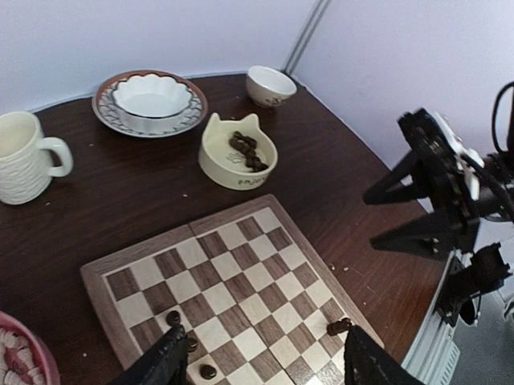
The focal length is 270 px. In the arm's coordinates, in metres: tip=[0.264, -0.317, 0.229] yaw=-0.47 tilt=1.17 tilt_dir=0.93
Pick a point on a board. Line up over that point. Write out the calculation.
Board: at (250, 288)
Going straight down, the gripper lands at: (196, 369)
Gap right in the picture ≈ 0.054 m
Gap up in the picture ≈ 0.101 m
Picture right, in the arm's axes = (cos(yaw), sin(yaw)) = (cos(-0.47), sin(-0.47)) = (0.892, -0.453)
Picture up, in the arm's axes = (-sin(yaw), cos(yaw)) = (0.453, 0.892)
Move = gap right × picture right + gap up × picture up = 0.054 × (0.892, -0.453) + 0.101 × (0.453, 0.892) = (0.094, 0.066) m
Goal = tip + move = (0.264, -0.317) + (0.094, 0.066) = (0.358, -0.251) m
Distance to move = √(0.094² + 0.066²) = 0.115 m
Lined up before the move (within 0.02 m)? 0.115 ≥ 0.02, so no
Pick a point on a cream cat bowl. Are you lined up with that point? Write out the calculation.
Cream cat bowl: at (239, 176)
Going straight down, the gripper lands at: (196, 369)
Gap right in the picture ≈ 0.026 m
Gap up in the picture ≈ 0.265 m
Picture right, in the arm's axes = (cos(yaw), sin(yaw)) = (cos(-0.47), sin(-0.47)) = (0.892, -0.453)
Picture up, in the arm's axes = (-sin(yaw), cos(yaw)) = (0.453, 0.892)
Move = gap right × picture right + gap up × picture up = 0.026 × (0.892, -0.453) + 0.265 × (0.453, 0.892) = (0.143, 0.225) m
Goal = tip + move = (0.264, -0.317) + (0.143, 0.225) = (0.407, -0.092) m
Distance to move = √(0.143² + 0.225²) = 0.267 m
Lined up (within 0.02 m)? 0.267 ≥ 0.02, so no
